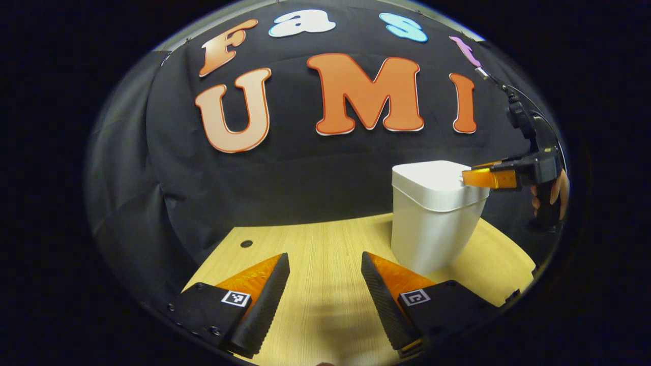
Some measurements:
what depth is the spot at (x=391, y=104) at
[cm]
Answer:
42.5 centimetres
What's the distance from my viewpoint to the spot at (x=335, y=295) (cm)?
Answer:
31.3 centimetres
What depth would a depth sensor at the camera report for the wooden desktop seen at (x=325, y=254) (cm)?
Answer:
46.8 centimetres
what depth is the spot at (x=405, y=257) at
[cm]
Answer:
34.9 centimetres
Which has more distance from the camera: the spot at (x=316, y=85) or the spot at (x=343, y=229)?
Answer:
the spot at (x=343, y=229)
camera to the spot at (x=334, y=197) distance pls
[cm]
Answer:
58.2 centimetres
